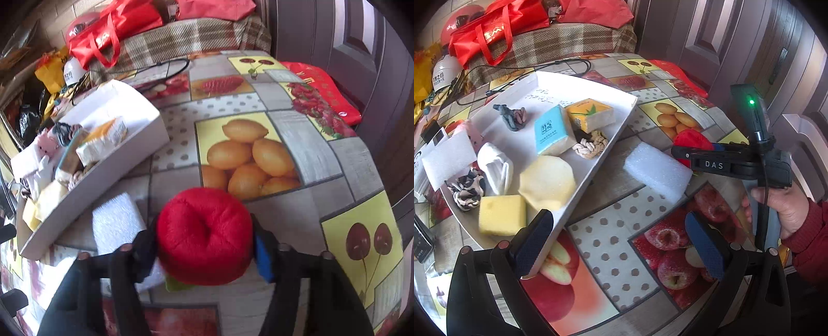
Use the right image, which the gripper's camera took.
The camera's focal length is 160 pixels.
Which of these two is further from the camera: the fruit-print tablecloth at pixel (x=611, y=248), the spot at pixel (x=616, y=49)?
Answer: The spot at pixel (x=616, y=49)
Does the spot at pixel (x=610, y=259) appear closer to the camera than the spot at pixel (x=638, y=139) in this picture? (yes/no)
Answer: Yes
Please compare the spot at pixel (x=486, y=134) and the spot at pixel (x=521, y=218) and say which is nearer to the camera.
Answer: The spot at pixel (x=521, y=218)
